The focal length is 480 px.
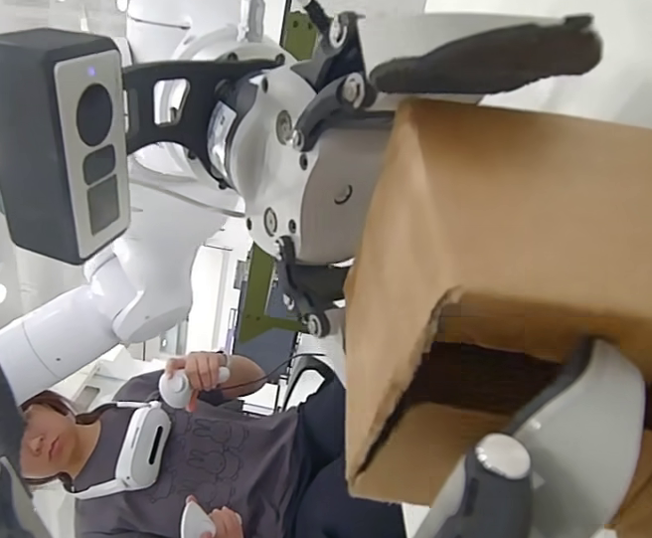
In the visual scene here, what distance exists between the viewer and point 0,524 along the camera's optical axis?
0.197 ft

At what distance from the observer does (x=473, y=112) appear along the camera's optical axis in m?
0.136

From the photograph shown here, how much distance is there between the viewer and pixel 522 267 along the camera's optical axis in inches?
3.62

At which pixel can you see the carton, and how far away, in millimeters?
[588,226], 103 millimeters

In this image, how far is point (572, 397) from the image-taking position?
8.1 cm

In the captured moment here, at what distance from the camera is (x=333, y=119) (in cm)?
16.2

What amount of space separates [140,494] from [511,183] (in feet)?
2.990

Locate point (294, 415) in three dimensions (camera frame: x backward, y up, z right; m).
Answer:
(-0.898, -0.281, -0.061)

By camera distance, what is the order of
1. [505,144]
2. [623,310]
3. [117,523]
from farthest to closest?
[117,523] > [505,144] > [623,310]

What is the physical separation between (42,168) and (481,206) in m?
0.124

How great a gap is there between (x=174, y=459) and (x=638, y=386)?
91.9 cm

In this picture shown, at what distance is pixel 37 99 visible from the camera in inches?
4.99

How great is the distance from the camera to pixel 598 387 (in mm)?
82

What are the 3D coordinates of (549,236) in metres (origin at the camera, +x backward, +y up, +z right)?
(-0.099, 0.006, 0.044)

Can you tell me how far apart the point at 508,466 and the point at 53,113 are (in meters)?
0.142

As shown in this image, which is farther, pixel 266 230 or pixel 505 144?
pixel 266 230

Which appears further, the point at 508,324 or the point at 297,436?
the point at 297,436

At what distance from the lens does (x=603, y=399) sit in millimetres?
81
